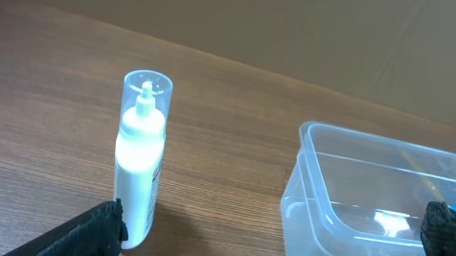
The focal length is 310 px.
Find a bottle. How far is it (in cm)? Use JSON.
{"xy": [147, 88], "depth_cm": 19.8}
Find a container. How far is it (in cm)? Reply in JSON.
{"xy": [368, 177], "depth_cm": 34.5}
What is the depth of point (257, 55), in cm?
59.9
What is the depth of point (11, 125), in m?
0.302
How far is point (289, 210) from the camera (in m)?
0.300
